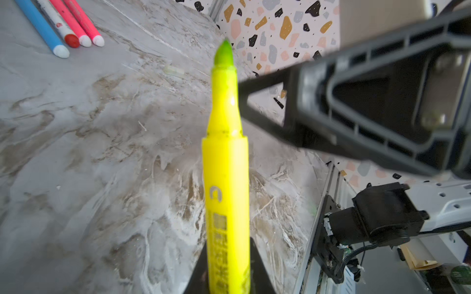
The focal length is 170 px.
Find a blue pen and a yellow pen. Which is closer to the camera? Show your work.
Blue pen: pixel (49, 38), depth ≈ 20.7 cm
Yellow pen: pixel (224, 142), depth ≈ 4.9 cm
Comparison: 4.9 < 20.7
Answer: yellow pen
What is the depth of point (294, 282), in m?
0.26
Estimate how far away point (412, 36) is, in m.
0.07
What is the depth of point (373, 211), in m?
0.29
